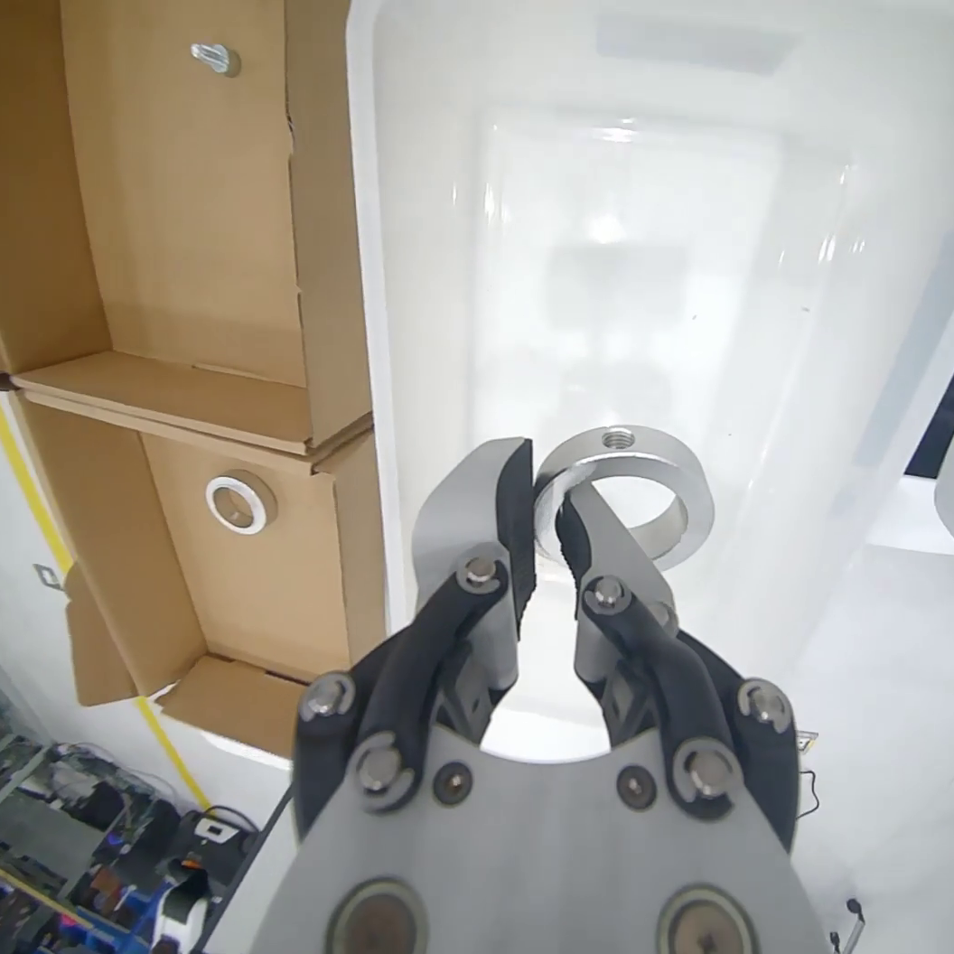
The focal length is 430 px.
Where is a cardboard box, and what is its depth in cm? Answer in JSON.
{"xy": [160, 271], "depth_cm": 25.4}
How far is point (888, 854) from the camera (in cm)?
158.9
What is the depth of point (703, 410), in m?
0.24
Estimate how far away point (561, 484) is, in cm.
12.1
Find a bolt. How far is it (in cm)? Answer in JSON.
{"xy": [214, 60], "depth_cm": 18.8}
